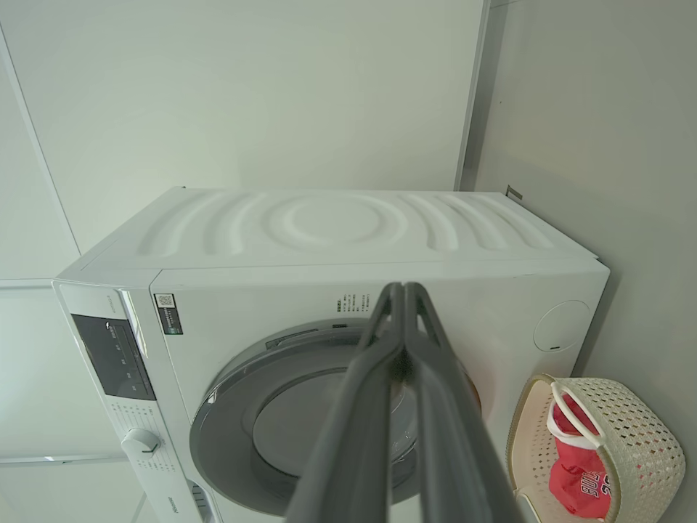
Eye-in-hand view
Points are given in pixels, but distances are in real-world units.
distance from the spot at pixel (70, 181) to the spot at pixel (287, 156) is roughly 56.2cm
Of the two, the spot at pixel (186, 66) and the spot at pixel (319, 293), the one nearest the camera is the spot at pixel (319, 293).
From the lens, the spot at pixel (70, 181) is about 99.2cm away.
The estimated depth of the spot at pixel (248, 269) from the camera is 49.2cm.
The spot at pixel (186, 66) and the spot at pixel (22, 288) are 78.1cm apart.
